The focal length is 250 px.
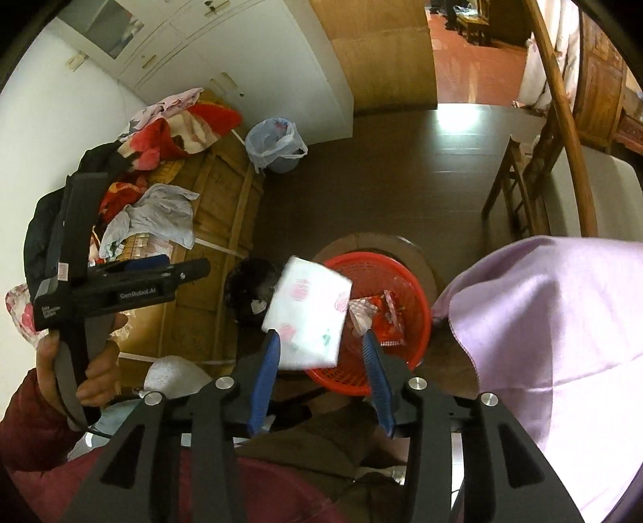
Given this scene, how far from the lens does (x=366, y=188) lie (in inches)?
41.28

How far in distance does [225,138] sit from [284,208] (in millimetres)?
449

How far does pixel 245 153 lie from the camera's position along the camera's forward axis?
3.479 ft

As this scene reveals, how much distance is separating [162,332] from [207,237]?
1.308ft

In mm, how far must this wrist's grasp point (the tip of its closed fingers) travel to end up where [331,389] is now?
236

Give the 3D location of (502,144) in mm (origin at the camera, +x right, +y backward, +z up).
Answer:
(900, -875, 656)

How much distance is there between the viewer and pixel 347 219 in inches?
40.82

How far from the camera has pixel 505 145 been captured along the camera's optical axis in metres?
0.864

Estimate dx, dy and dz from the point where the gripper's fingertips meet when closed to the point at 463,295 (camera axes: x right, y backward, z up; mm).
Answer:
(115, -53, 19)

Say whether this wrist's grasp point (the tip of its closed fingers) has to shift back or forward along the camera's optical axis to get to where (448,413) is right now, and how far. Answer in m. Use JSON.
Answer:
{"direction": "back", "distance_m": 0.069}

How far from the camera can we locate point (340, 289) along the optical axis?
27.9cm

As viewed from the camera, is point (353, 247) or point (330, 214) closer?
point (353, 247)

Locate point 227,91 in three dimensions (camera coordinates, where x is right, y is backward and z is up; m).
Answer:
(-0.433, -0.826, 0.822)

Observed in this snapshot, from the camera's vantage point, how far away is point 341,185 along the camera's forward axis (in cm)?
109.6

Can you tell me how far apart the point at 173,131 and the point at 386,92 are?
1168 millimetres

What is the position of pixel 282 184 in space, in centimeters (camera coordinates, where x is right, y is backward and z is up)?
(-21.4, -121.6, 47.0)

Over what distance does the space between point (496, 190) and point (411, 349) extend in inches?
26.45

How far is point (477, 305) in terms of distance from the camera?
16.1cm

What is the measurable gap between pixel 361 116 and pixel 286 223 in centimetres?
77.2

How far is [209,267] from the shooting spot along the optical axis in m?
0.218

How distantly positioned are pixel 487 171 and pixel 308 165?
2.899 ft

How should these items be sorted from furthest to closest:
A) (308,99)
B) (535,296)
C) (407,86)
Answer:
(407,86)
(308,99)
(535,296)

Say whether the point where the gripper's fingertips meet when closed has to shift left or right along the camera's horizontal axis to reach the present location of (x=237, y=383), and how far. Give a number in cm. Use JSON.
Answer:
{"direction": "left", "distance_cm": 3.2}

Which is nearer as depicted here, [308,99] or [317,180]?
[308,99]

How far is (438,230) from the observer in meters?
0.885

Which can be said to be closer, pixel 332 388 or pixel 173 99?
pixel 332 388

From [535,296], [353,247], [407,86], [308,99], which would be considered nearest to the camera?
[535,296]
